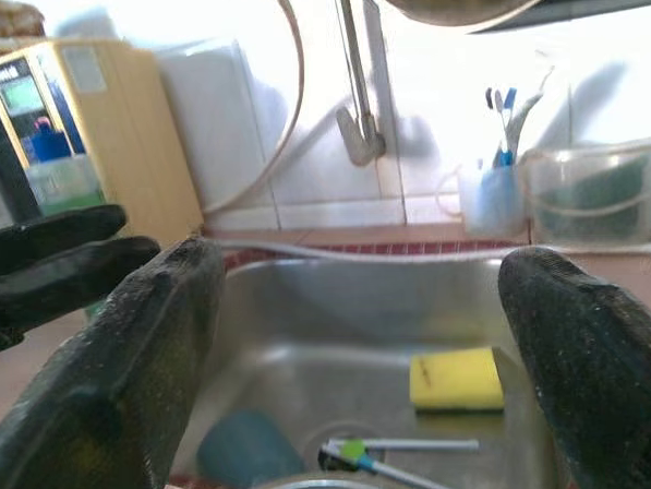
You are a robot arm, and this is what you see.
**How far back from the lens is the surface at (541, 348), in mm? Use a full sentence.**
The image puts the surface at (541, 348) at a depth of 82 mm.

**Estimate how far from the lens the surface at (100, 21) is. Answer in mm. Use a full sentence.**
The z-distance from the camera to the surface at (100, 21) is 621 mm.

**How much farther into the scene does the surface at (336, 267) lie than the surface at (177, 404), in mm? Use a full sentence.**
From the viewpoint, the surface at (336, 267) is farther than the surface at (177, 404) by approximately 459 mm.

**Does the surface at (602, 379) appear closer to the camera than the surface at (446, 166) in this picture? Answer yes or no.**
Yes.

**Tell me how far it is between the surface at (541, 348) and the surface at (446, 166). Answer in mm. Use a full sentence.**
The vector from the surface at (541, 348) to the surface at (446, 166) has a length of 471 mm.

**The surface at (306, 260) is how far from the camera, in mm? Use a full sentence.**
The surface at (306, 260) lies at roughly 548 mm from the camera.

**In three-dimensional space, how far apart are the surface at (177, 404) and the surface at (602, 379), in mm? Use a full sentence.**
Going straight from the surface at (177, 404) to the surface at (602, 379) covers 66 mm.

